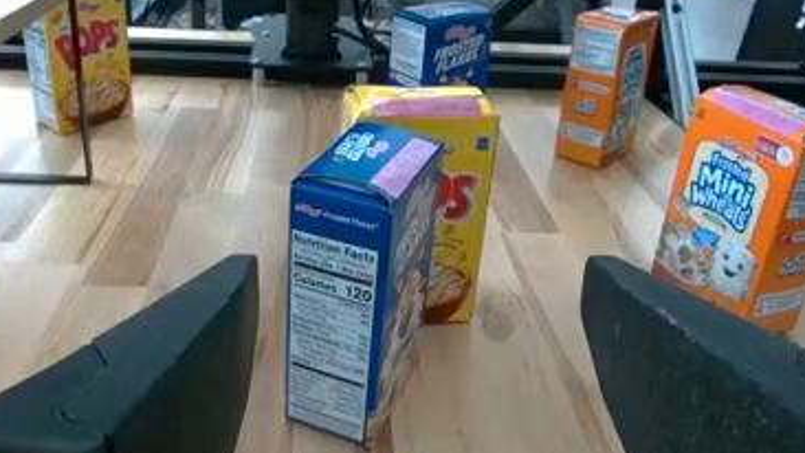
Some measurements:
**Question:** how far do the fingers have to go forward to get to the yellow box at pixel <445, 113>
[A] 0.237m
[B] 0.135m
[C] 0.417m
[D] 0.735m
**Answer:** [A]

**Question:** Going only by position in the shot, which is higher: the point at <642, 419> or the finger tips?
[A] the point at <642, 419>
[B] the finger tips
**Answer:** [B]

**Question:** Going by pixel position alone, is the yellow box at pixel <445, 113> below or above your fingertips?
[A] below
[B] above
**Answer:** [B]

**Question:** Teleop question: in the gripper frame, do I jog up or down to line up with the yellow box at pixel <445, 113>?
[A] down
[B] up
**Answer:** [A]

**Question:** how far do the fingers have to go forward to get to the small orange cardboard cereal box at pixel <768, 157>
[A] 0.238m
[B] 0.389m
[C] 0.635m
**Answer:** [A]

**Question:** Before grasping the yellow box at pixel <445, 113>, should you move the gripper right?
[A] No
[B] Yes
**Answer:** [B]

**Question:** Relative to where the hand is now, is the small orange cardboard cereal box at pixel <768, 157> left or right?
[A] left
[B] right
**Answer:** [B]

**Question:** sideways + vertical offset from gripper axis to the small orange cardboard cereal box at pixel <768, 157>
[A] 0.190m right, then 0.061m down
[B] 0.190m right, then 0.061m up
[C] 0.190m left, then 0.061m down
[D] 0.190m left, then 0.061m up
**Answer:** [A]

